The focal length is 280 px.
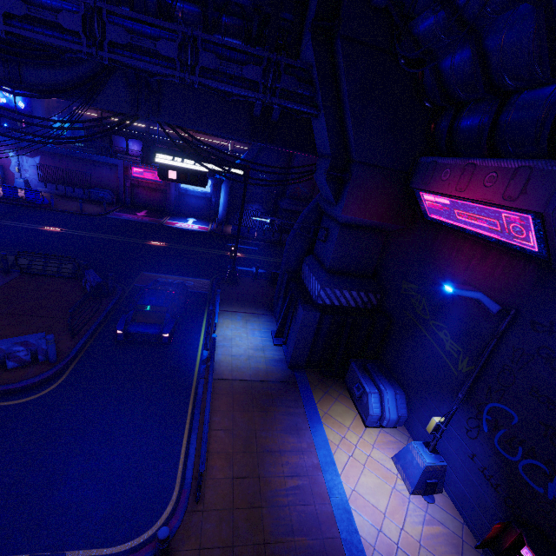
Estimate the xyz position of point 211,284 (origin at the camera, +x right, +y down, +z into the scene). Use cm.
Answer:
(-426, 42, 1783)

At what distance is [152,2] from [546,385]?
15858 millimetres

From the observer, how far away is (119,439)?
785 centimetres

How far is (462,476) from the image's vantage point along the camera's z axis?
7.66 meters

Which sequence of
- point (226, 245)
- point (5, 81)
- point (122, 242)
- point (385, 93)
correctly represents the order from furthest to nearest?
point (226, 245) → point (122, 242) → point (5, 81) → point (385, 93)

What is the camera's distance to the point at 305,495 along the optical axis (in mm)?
7277

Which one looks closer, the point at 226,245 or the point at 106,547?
the point at 106,547

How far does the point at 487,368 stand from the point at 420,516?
4296 millimetres

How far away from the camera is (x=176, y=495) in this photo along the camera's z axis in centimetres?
688

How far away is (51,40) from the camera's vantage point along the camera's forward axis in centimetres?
761

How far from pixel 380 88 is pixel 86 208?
1135 inches

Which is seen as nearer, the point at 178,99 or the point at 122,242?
the point at 178,99

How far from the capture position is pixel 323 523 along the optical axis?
6.79 metres

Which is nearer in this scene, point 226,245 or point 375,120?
point 375,120

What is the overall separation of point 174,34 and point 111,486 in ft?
40.8

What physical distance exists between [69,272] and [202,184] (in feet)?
29.5

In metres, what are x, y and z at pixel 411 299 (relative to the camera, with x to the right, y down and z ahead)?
(5.04, 0.80, 10.51)

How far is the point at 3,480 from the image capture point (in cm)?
646

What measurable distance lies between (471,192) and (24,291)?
58.9 ft

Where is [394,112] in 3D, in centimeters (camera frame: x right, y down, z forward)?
(367, -520, 873)

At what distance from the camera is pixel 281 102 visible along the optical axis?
9.07m

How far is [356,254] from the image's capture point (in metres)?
11.0

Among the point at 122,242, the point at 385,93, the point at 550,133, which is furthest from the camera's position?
the point at 122,242
